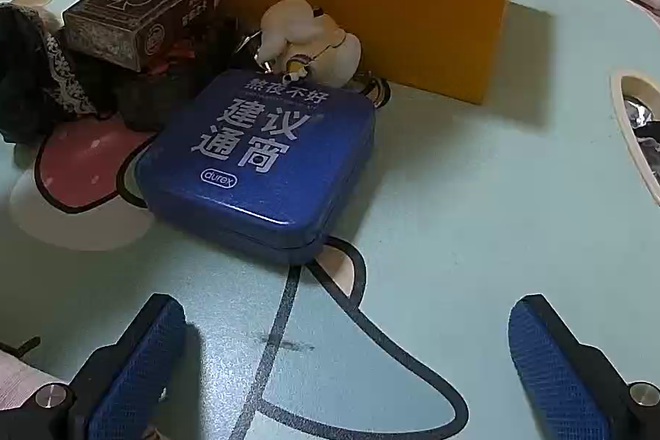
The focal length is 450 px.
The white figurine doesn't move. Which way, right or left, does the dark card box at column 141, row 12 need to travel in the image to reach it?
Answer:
right
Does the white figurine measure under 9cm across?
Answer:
Yes
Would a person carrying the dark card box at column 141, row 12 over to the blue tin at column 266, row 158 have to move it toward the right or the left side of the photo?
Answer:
right
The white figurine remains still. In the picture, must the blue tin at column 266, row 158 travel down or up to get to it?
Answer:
up
